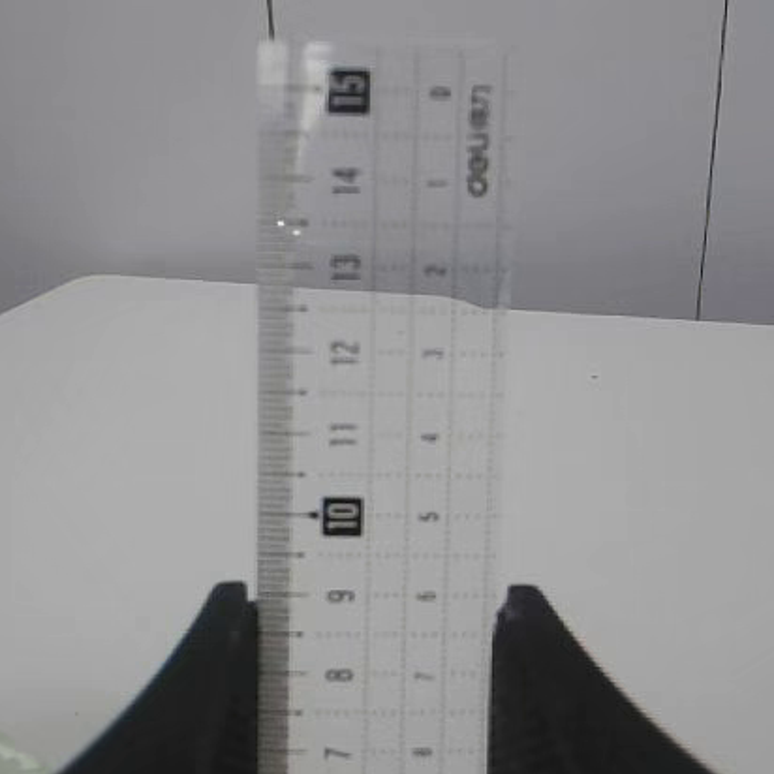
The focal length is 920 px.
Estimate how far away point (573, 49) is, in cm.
78.9
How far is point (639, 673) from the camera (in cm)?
38.9
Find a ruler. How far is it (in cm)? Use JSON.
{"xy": [380, 374], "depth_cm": 10.7}
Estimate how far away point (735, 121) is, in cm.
77.5
